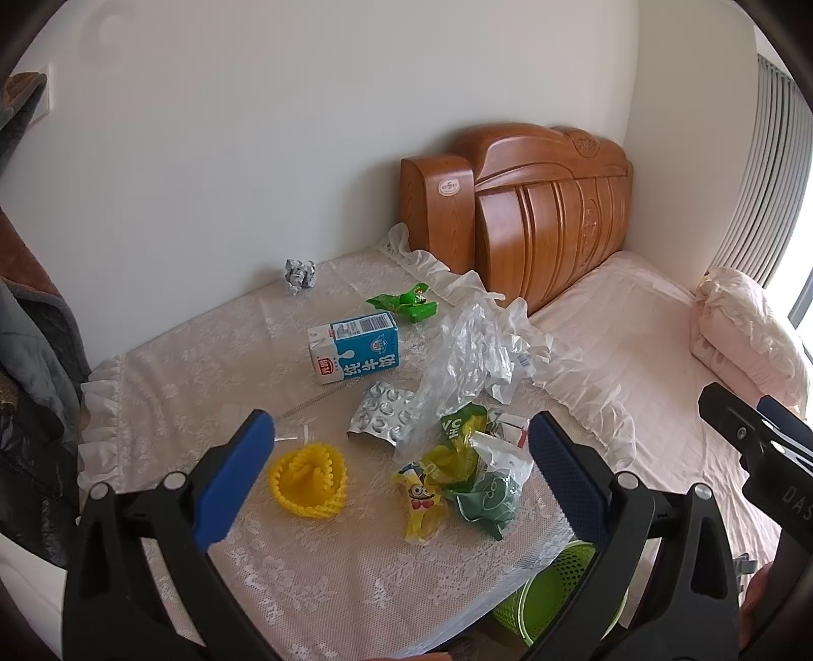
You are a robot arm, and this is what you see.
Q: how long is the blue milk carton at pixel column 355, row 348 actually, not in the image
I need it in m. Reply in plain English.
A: The real-world length of the blue milk carton at pixel column 355, row 348 comes to approximately 0.11m.
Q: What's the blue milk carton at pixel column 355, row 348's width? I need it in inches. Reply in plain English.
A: The real-world width of the blue milk carton at pixel column 355, row 348 is close to 3in.
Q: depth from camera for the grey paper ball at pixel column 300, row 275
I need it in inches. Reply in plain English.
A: The z-distance from the camera to the grey paper ball at pixel column 300, row 275 is 21in.
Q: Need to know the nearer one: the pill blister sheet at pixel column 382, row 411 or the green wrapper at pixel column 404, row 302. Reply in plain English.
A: Between the pill blister sheet at pixel column 382, row 411 and the green wrapper at pixel column 404, row 302, the one more in the foreground is the pill blister sheet.
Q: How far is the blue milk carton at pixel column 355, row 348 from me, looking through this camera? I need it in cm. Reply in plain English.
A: Measured from the camera, the blue milk carton at pixel column 355, row 348 is 37cm away.
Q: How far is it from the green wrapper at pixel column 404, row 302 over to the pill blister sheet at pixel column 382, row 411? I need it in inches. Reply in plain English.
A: Measured in 3D, the distance from the green wrapper at pixel column 404, row 302 to the pill blister sheet at pixel column 382, row 411 is 7in.
